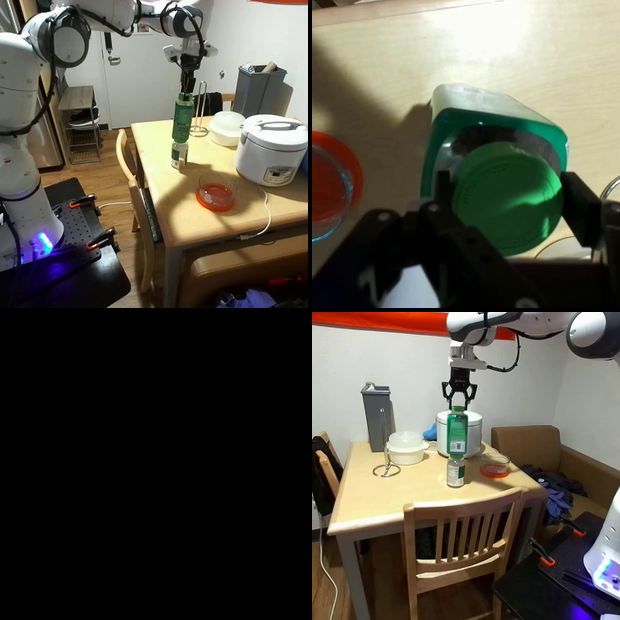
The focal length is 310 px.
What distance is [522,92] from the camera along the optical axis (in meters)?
0.510

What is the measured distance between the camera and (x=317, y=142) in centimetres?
47.5

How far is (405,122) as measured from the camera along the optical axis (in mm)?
497

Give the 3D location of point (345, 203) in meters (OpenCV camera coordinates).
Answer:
(-0.195, 0.079, 0.494)

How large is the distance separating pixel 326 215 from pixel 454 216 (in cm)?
45.4

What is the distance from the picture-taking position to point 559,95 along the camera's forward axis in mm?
518

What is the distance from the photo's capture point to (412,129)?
0.502 metres

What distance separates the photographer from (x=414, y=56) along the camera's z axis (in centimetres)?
47.5

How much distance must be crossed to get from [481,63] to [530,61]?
76mm

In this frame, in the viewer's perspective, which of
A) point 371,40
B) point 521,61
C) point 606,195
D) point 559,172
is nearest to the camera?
point 559,172

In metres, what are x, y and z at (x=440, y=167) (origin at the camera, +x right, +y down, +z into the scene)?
(-0.014, 0.007, 0.179)

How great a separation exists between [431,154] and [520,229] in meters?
0.066

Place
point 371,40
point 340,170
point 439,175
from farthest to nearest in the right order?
point 371,40 > point 340,170 > point 439,175

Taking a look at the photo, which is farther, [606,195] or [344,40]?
[606,195]

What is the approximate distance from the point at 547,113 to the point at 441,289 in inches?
17.91

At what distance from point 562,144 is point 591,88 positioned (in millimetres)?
383

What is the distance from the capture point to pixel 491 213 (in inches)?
5.82

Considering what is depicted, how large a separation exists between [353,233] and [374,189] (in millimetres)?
431

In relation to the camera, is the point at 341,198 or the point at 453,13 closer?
the point at 453,13

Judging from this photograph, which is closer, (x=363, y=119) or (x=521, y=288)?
(x=521, y=288)

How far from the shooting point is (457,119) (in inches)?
6.97

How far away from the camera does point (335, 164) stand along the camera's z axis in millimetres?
432

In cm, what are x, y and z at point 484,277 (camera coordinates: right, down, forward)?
(0.4, 3.1, 7.9)
